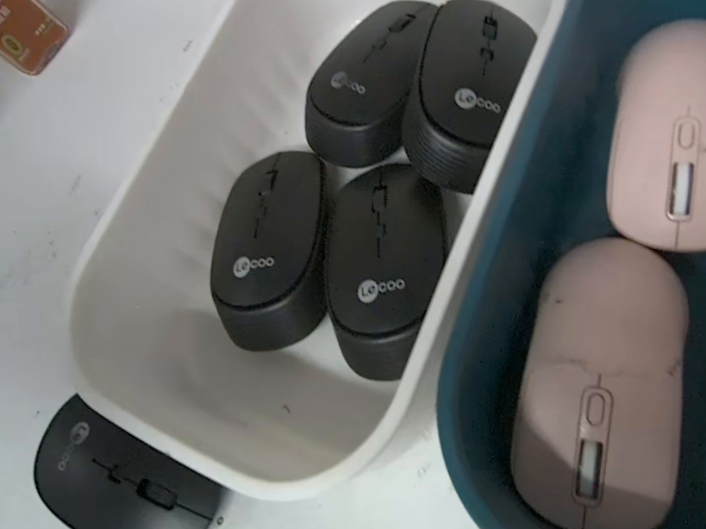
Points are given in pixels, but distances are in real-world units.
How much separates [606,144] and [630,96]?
2.6cm

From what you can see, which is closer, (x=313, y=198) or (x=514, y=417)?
(x=514, y=417)

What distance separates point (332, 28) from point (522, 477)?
0.250 meters

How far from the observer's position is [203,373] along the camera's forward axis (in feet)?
0.985

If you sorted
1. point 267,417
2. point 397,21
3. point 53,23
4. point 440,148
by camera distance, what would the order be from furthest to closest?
1. point 53,23
2. point 397,21
3. point 267,417
4. point 440,148

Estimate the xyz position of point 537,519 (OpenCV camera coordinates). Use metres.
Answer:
(0.066, 0.085, 0.198)

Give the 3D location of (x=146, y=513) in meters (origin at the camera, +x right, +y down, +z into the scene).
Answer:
(-0.085, 0.099, 0.265)

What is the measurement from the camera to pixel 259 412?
0.283 m

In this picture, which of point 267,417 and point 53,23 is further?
point 53,23

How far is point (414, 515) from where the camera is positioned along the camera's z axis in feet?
0.789

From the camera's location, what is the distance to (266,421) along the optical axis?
0.279 m

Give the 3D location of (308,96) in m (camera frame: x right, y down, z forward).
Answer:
(-0.020, -0.080, 0.302)

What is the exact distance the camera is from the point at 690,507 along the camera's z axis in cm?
19.5

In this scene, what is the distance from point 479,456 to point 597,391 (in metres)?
0.046

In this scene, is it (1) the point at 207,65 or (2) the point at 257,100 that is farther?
(2) the point at 257,100

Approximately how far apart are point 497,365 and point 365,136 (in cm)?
12.7

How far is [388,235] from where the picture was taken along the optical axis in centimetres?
25.5

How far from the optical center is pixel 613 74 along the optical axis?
0.822 feet

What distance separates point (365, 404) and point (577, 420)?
10.1 centimetres

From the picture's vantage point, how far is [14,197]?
1.344ft

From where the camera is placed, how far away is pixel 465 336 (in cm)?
18.8

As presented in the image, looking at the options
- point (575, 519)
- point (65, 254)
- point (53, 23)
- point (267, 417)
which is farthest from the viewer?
point (53, 23)

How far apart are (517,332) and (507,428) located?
1.41 inches
